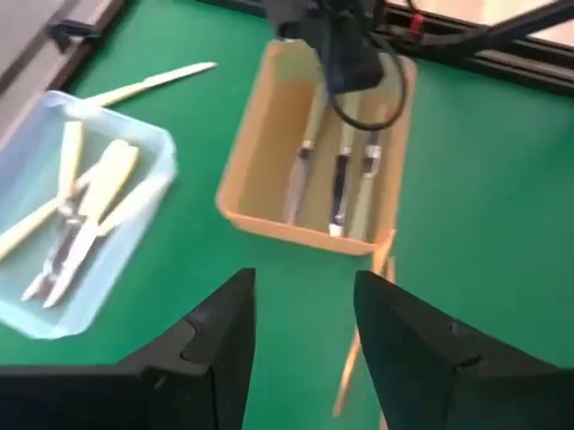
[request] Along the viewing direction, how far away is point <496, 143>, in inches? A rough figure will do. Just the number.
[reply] 20
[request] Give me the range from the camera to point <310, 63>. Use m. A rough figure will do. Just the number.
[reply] 0.54
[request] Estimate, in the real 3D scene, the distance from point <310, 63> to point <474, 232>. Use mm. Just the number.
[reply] 307
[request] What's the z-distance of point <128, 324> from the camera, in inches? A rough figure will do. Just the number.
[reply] 17
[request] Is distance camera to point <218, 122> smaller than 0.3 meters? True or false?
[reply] false
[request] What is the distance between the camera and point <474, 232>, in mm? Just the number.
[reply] 473
